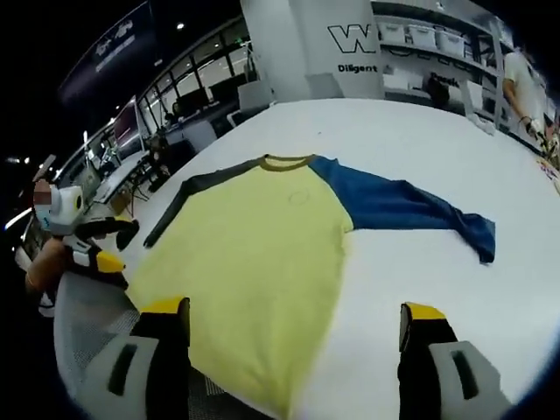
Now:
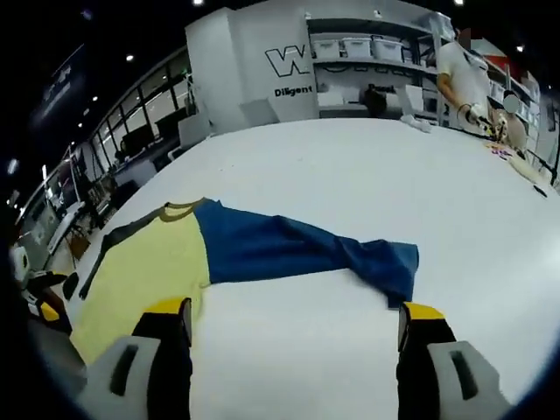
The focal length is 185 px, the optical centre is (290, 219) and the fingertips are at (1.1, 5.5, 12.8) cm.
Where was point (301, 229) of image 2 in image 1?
[424, 194]
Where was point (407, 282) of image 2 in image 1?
[493, 246]
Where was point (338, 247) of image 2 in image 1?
[453, 213]
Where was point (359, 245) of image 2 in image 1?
[462, 214]
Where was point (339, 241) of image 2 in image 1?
[452, 208]
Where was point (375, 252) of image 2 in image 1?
[473, 221]
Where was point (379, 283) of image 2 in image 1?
[477, 244]
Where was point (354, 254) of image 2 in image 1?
[462, 220]
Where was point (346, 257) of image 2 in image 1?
[458, 222]
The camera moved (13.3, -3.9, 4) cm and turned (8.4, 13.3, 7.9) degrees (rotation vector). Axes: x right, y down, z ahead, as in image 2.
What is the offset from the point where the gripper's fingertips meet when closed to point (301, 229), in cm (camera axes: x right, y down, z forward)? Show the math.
Same point in image 1: (424, 194)
Lens distortion: too large to triangulate
Depth by eye ≈ 24.0 cm
Right of the camera = (x - centre x) * depth / focal length = (301 - 290) * 24.0 / 185 = 1.4 cm
Down from the camera = (y - centre y) * depth / focal length = (229 - 219) * 24.0 / 185 = 1.3 cm
Offset = (right, down, depth) - fingertips = (1.4, 1.3, 24.0) - (1.1, 5.5, 12.8) = (0.3, -4.2, 11.2) cm
Would the fingertips close on that exact spot? no
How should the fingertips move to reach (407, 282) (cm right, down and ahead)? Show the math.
Same point in image 1: (493, 246)
Lens distortion: too large to triangulate
Depth by eye ≈ 14.9 cm
Right of the camera ≈ 11.7 cm
Down from the camera ≈ 6.3 cm
Offset = (right, down, depth) - fingertips = (11.7, 6.3, 14.9) - (1.1, 5.5, 12.8) = (10.6, 0.8, 2.1) cm
Would the fingertips close on that exact spot? no
